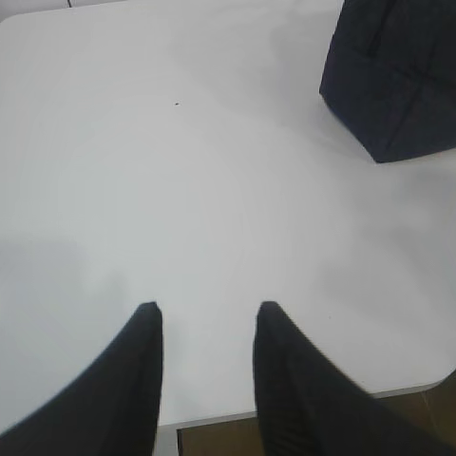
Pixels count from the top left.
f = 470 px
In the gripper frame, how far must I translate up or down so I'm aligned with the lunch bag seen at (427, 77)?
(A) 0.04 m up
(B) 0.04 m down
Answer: (A)
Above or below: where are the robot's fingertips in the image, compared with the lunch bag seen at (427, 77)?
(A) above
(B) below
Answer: (B)
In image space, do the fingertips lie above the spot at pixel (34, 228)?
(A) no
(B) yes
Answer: (A)
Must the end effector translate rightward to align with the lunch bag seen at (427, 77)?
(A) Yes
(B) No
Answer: (A)
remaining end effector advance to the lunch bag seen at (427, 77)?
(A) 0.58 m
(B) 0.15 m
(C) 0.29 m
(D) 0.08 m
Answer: (C)
